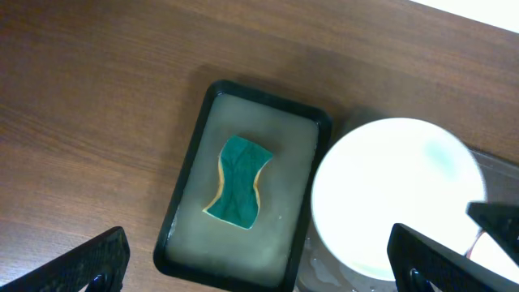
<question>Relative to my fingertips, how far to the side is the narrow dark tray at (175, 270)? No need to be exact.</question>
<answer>11cm left, approximately.</answer>
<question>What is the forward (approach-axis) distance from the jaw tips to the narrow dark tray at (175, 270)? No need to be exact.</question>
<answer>Around 17cm to go.</answer>
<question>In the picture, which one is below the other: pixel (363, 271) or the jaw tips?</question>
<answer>Pixel (363, 271) appears below the jaw tips in the picture.</answer>
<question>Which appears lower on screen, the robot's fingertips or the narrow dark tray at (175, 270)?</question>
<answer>The narrow dark tray at (175, 270) is lower in the image.</answer>
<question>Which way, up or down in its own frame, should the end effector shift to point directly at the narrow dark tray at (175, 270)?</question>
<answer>You'd move down.</answer>
